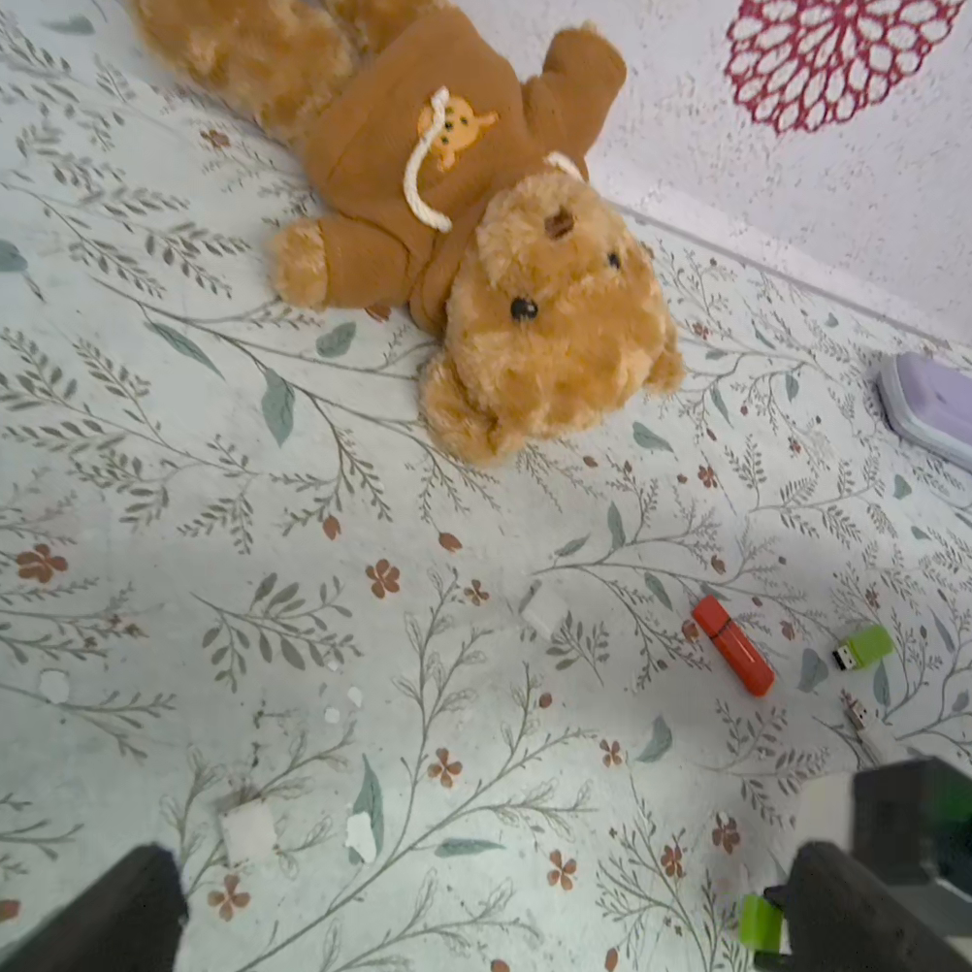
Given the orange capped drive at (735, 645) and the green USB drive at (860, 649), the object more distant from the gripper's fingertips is the green USB drive.
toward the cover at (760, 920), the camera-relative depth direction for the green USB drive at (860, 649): closer
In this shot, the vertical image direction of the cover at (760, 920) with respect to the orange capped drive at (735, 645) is down.
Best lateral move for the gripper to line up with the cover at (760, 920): right.
